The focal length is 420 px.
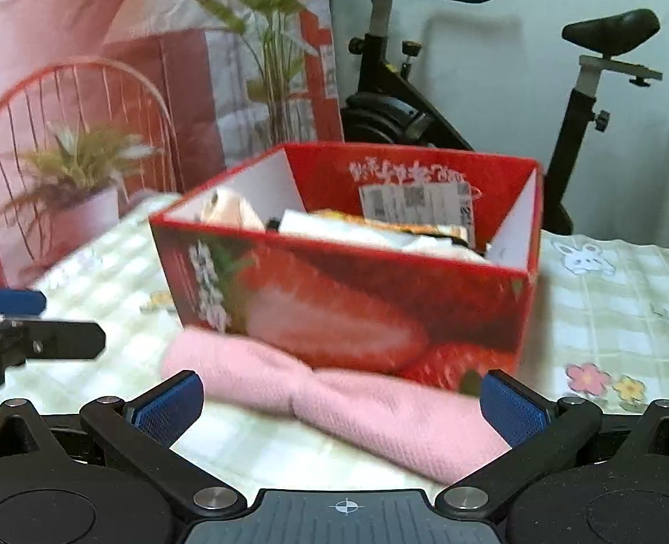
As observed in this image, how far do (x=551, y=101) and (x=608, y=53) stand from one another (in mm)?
393

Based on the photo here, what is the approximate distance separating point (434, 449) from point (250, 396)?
0.465 ft

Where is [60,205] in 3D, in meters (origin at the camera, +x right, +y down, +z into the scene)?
(-0.476, -0.114, 0.623)

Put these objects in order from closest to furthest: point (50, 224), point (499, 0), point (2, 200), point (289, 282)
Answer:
1. point (289, 282)
2. point (2, 200)
3. point (50, 224)
4. point (499, 0)

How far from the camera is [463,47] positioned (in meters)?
1.170

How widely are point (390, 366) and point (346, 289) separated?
0.216 ft

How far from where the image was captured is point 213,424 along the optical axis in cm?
30.5

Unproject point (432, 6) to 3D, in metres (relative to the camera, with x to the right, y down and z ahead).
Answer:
(0.313, -0.863, 1.167)

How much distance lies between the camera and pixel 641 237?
1.073 m

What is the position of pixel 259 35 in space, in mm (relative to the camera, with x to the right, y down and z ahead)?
(-171, -531, 843)

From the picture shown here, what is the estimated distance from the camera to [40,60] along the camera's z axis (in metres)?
0.510

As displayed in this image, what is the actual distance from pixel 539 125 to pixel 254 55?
85.0 centimetres

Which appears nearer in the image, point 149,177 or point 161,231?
point 161,231

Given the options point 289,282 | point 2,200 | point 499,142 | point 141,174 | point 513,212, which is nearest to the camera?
point 289,282

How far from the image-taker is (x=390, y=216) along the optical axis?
19.06 inches

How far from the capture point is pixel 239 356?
32.5 cm

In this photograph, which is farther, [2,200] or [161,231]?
[2,200]

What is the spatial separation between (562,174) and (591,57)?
0.978ft

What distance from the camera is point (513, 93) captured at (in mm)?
1139

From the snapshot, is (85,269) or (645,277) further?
(85,269)

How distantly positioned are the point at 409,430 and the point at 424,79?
4.303 ft

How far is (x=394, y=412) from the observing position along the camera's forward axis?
269mm

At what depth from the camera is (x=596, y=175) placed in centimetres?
108.9
